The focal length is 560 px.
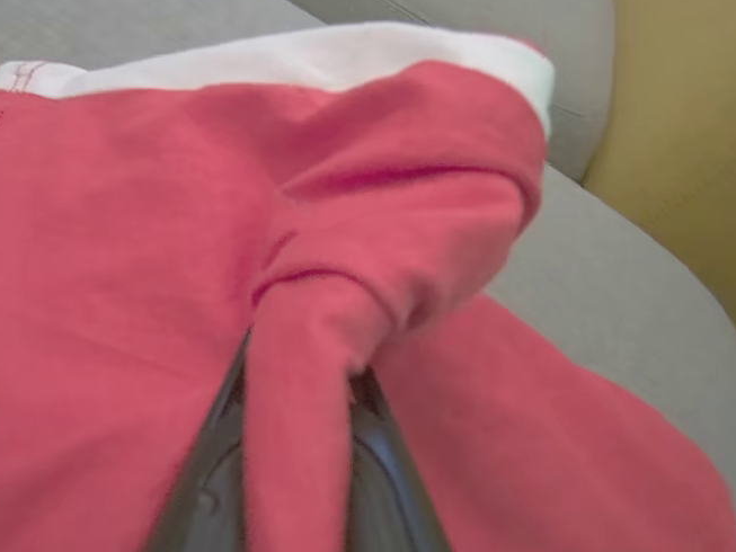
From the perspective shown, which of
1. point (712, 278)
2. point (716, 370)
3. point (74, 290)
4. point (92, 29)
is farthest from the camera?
point (712, 278)

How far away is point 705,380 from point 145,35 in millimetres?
365

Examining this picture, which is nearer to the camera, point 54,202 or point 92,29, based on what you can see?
point 54,202

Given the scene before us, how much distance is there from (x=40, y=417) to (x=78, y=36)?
17.7 cm

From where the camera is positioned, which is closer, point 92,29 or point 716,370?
point 92,29

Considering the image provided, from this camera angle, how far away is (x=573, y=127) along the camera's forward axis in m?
0.525

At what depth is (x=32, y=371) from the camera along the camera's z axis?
0.112 m

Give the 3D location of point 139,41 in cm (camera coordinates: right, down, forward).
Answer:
(-10.1, -10.4, 23.7)

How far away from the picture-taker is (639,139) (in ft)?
1.658

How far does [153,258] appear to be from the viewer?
13.0 centimetres

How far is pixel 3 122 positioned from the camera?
15.6 centimetres

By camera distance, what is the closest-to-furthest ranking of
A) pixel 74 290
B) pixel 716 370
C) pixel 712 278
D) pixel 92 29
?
1. pixel 74 290
2. pixel 92 29
3. pixel 716 370
4. pixel 712 278

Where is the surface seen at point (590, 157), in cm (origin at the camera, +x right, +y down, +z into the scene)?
(20.1, -10.8, 54.4)

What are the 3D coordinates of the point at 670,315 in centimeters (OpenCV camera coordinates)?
(19.0, 2.6, 37.9)

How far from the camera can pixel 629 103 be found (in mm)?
534

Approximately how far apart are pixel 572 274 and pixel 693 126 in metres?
0.222

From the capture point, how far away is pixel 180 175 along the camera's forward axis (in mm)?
142

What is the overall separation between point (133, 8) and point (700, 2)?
495 mm

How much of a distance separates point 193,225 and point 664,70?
0.509 meters

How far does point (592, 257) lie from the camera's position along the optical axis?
358mm

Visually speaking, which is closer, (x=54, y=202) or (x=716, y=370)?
(x=54, y=202)

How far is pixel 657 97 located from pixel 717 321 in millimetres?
204

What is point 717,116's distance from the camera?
44.9 centimetres
